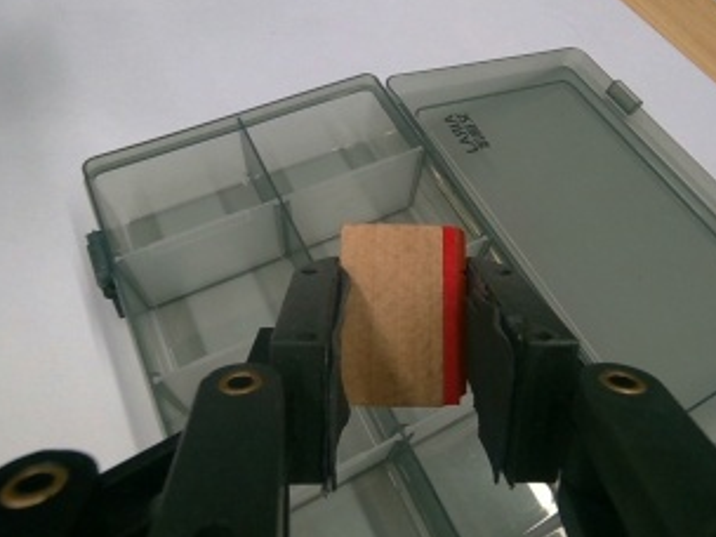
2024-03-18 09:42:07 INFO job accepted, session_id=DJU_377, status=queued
Input: the point at x=71, y=309 further than 500 millimeters from cam
Output: no
Input: Looking at this photo, what's the depth of the flat lid at x=615, y=231 (mm)?
Output: 239
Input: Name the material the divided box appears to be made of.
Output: Translucent grey plastic
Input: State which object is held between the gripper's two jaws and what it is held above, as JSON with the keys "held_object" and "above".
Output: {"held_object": "tan block with a red edge", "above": "open compartment box"}
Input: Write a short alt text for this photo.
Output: A black gripper holds a small tan and red block over an open, divided box on a white surface.
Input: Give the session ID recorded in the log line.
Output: The session ID is DJU_377.
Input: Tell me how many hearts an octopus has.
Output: An octopus has three hearts.
